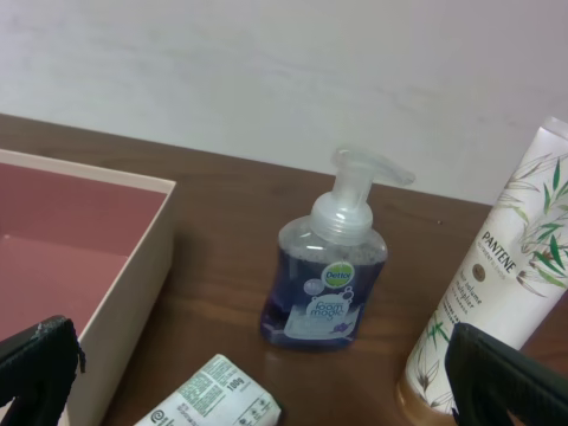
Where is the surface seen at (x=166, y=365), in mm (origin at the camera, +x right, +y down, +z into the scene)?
(-86, 111, 274)

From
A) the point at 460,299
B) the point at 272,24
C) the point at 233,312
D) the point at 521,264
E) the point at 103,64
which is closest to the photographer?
the point at 521,264

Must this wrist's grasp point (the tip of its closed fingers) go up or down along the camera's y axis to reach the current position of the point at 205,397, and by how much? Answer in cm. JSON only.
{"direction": "down", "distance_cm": 7.7}

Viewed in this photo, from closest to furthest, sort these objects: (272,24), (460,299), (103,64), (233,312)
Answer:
(460,299) < (233,312) < (272,24) < (103,64)

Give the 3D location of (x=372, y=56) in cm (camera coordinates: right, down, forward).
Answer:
(11.8, -21.1, 52.4)

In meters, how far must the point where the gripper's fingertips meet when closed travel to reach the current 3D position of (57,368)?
0.046

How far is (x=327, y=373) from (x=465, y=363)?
0.746ft

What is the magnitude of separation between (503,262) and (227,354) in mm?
197

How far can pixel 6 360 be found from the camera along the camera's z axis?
0.220 ft

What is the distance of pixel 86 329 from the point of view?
0.171m

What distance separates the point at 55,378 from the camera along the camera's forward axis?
3.28 inches

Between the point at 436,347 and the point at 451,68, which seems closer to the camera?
the point at 436,347

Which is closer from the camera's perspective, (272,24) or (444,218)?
(272,24)

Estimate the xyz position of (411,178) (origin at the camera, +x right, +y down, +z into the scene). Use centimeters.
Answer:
(19.2, -5.3, 59.7)

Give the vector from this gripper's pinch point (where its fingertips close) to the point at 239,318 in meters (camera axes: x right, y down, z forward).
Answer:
(-0.031, 0.056, 0.232)

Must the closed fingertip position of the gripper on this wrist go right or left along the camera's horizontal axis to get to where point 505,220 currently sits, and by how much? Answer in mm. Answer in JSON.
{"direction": "right", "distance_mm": 129}

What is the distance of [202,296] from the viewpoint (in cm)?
34.1

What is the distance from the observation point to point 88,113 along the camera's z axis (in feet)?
1.909

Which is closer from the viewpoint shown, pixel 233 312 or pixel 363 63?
pixel 233 312

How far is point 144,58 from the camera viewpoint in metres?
0.536

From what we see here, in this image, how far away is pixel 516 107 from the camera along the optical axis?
558 millimetres

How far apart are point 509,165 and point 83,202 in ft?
1.913

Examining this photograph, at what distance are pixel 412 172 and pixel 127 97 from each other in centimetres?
45.1

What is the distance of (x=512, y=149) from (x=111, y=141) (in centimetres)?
60.4

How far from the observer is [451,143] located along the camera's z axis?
0.580 m

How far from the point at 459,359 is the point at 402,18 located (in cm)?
51.1

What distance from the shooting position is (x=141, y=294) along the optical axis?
0.259m
